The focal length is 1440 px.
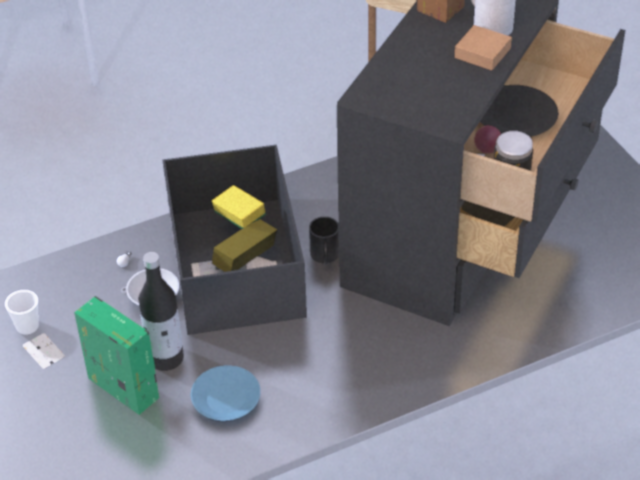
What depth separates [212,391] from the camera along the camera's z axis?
9.736ft

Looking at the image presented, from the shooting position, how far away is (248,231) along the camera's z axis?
314.5 cm

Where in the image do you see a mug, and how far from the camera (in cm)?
(324,239), 317.2 cm

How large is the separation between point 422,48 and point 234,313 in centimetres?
68.3

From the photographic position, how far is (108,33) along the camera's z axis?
525.0 cm

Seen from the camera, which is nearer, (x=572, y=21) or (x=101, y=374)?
(x=101, y=374)

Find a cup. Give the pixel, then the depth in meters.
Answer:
(23,311), 3.112 meters

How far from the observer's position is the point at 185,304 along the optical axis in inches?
118.75

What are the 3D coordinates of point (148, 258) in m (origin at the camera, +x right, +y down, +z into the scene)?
(-0.336, 0.036, 2.827)

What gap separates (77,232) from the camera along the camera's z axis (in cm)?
452.1

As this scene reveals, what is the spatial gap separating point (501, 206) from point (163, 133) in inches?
87.90

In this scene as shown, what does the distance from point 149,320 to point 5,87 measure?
2.37 metres

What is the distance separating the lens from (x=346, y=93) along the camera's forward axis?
2834 mm

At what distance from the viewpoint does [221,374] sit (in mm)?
2987

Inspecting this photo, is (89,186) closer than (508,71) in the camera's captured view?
No

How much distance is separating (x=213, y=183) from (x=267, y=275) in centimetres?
38.7

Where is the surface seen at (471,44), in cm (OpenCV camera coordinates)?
(30.3, -39.1, 288.9)

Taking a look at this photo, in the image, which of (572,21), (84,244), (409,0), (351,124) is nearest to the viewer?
(351,124)

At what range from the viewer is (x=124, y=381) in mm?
2885
